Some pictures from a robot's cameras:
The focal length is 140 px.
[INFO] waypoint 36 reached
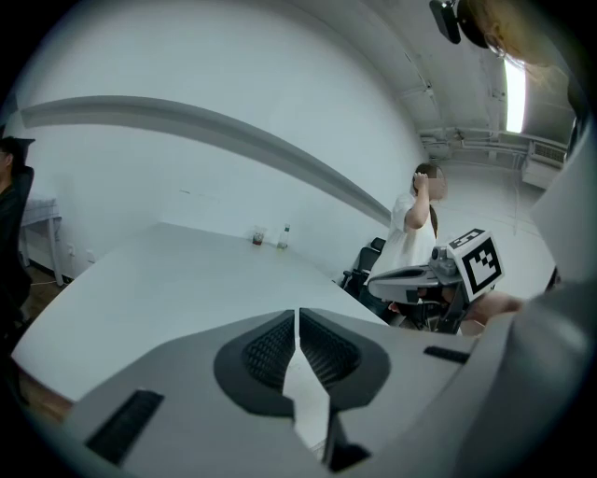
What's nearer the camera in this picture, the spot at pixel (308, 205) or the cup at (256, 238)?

the cup at (256, 238)

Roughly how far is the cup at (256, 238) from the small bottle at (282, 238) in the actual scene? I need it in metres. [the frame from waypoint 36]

~0.173 m

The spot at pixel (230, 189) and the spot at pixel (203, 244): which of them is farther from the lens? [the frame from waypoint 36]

the spot at pixel (230, 189)

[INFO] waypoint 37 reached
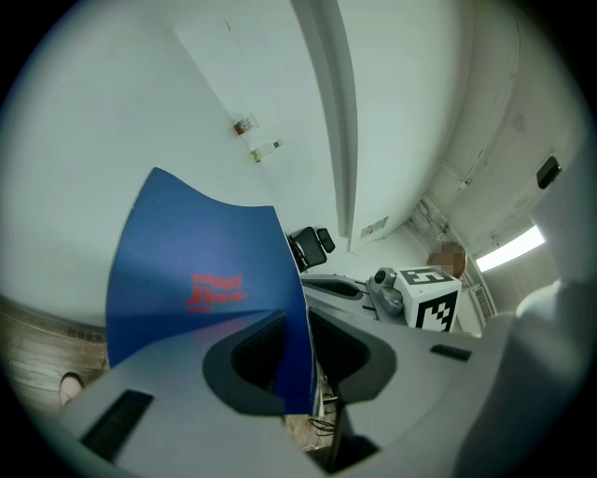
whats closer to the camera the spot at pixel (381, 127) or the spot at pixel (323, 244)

the spot at pixel (381, 127)

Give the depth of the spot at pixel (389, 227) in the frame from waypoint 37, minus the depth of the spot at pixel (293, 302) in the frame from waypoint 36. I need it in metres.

2.093 m

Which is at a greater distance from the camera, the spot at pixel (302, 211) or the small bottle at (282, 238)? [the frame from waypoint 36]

the spot at pixel (302, 211)

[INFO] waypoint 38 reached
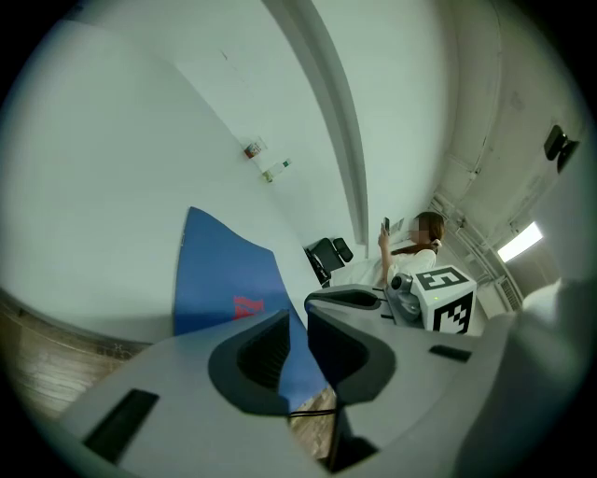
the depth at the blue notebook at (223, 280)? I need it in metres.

~0.126 m

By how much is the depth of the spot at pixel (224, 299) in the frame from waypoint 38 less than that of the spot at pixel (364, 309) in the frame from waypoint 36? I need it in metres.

0.402 m

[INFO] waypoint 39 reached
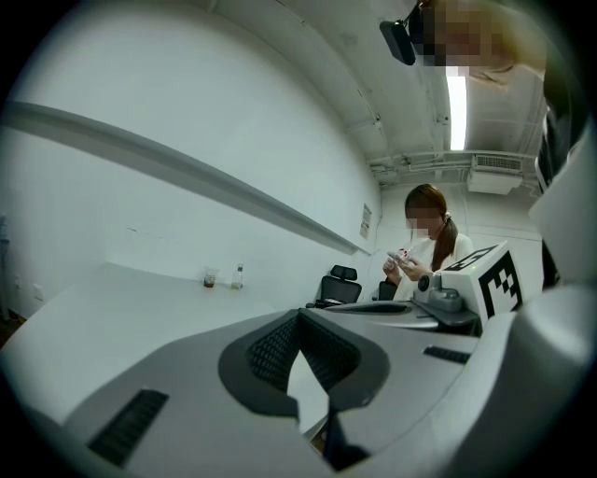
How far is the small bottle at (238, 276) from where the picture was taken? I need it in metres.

~0.875 m

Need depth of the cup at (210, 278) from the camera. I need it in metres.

~0.779 m

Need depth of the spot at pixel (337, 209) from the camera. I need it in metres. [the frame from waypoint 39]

~1.606 m

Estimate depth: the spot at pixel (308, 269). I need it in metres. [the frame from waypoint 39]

~1.557 m

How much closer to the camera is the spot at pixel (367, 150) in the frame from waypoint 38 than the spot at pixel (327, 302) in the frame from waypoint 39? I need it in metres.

0.572 m

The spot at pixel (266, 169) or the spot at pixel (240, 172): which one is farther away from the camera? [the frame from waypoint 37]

the spot at pixel (266, 169)

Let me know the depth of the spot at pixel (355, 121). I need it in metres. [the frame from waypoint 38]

~0.717 m

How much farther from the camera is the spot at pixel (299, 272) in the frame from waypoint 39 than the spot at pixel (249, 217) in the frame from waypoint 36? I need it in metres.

0.505 m

